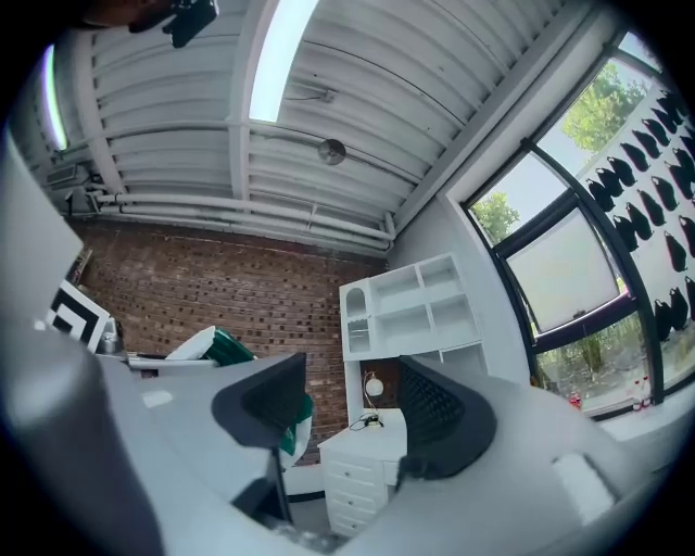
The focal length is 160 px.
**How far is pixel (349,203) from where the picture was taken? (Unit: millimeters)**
1808mm from the camera.

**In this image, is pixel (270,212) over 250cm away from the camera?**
No.

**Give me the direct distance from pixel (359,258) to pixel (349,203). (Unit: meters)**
I'd say 0.677m.

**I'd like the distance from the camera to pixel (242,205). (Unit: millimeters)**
I'd say 1245mm.

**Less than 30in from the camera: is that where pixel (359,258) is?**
No.

